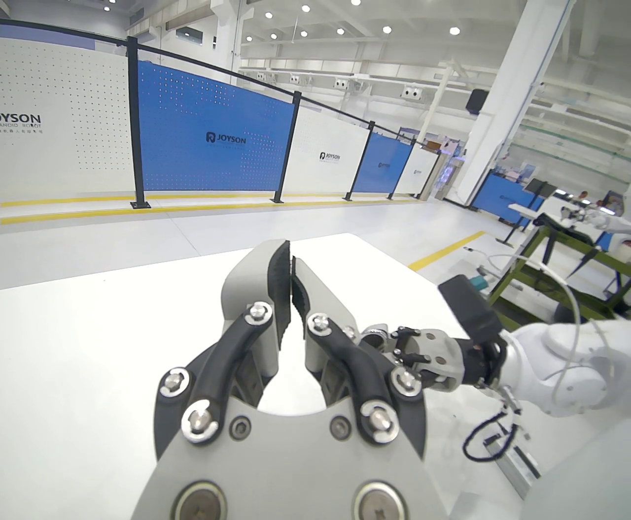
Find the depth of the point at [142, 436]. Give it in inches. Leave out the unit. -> 9.7
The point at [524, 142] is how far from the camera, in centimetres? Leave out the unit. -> 438.9
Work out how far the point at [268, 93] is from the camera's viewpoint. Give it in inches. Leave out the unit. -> 102.6
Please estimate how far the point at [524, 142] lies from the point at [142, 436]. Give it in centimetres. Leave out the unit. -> 678.7
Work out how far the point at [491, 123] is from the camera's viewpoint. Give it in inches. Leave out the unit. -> 142.1
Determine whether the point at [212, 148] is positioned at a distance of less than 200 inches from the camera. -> yes
